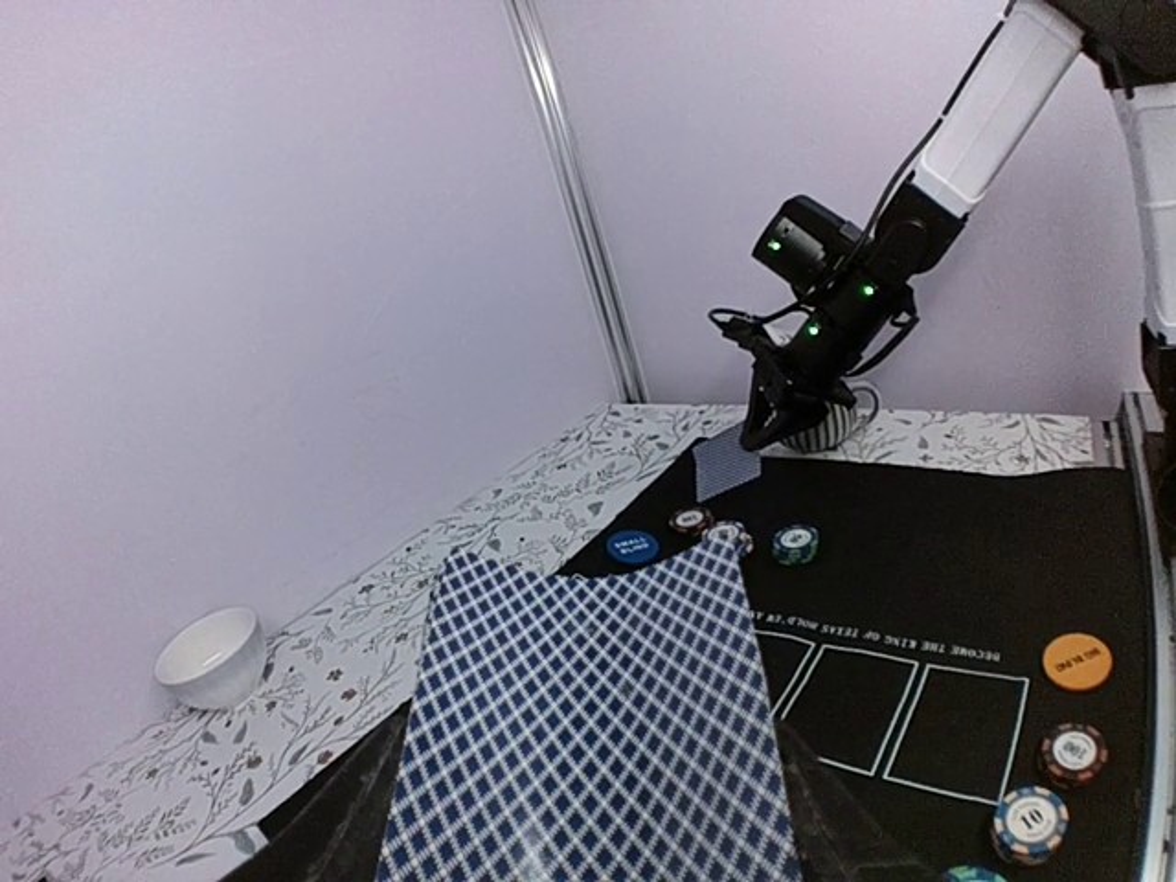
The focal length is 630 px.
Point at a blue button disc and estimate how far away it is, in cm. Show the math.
Pixel: (631, 546)
Endpoints: (607, 548), (658, 548)
Apparent size = 658 - 607 = 51 px
Actual size ≈ 4.8 cm
Depth = focal length × actual size / apparent size = 630 × 4.8 / 51 = 59.3 cm
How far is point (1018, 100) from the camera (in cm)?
31.9
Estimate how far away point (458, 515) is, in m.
0.768
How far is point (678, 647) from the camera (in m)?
0.101
